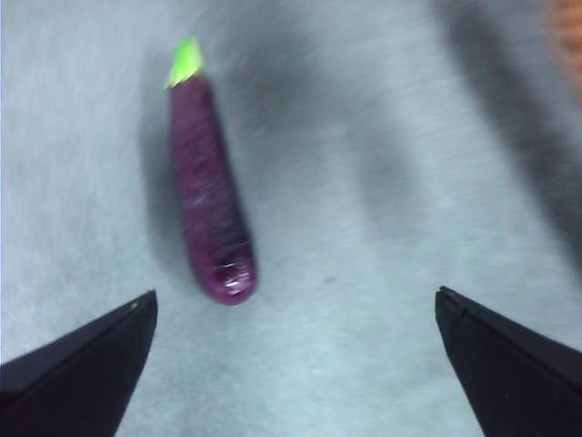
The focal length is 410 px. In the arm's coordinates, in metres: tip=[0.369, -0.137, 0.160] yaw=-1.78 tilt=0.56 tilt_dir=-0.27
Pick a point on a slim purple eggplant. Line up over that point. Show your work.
Slim purple eggplant: at (219, 245)
Spot straight below the gripper: (290, 304)
Error right in the image ≈ -0.043 m
Error up in the image ≈ 0.035 m
Image right, in the arm's axes = (cos(yaw), sin(yaw)) = (cos(-1.78), sin(-1.78)) = (-0.208, -0.978)
Image up, in the arm's axes = (-sin(yaw), cos(yaw)) = (0.978, -0.208)
Move = error right * image right + error up * image up = -0.043 * (-0.208, -0.978) + 0.035 * (0.978, -0.208) = (0.043, 0.035) m
Goal = tip + move = (0.369, -0.137) + (0.043, 0.035) = (0.412, -0.102) m
Distance to move = sqrt(0.043^2 + 0.035^2) = 0.055 m
Already lined up (within 0.02 m)? 0.055 >= 0.02, so no
